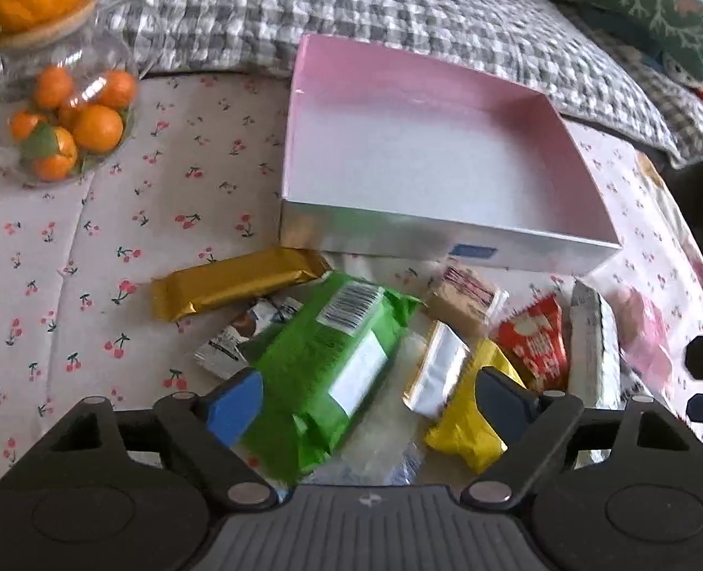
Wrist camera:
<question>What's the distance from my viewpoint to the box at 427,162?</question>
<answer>Depth: 31.8 centimetres.</answer>
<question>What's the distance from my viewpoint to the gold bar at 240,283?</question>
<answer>Depth: 22.7 centimetres.</answer>
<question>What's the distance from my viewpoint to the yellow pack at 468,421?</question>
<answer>Depth: 17.6 centimetres.</answer>
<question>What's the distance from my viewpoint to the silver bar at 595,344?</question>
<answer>Depth: 21.2 centimetres.</answer>
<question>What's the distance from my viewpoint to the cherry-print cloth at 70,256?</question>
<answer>Depth: 22.7 centimetres.</answer>
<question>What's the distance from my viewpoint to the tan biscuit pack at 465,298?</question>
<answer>Depth: 23.2 centimetres.</answer>
